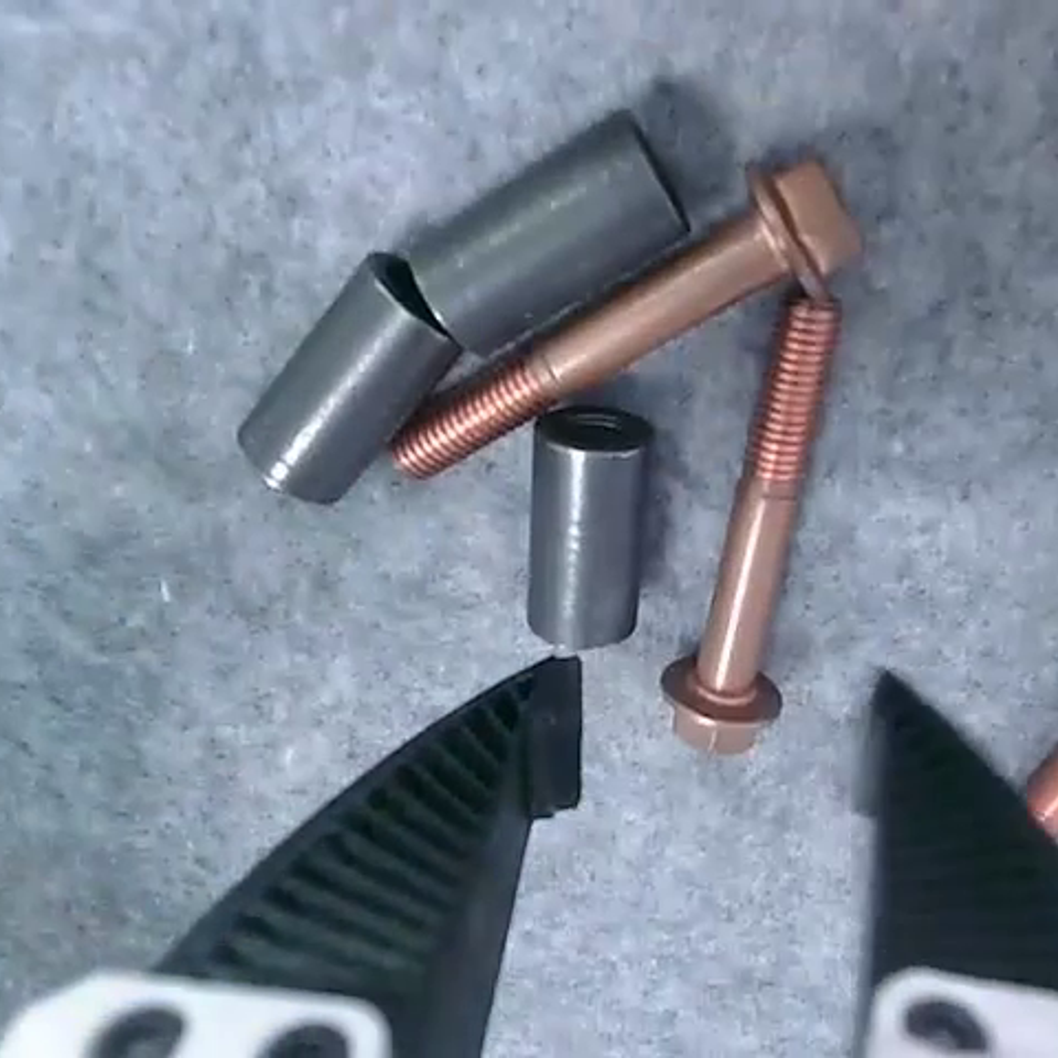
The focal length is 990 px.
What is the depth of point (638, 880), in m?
0.199
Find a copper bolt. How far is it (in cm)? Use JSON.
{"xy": [799, 232], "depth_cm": 12.6}
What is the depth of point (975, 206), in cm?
14.0
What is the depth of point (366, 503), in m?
0.161
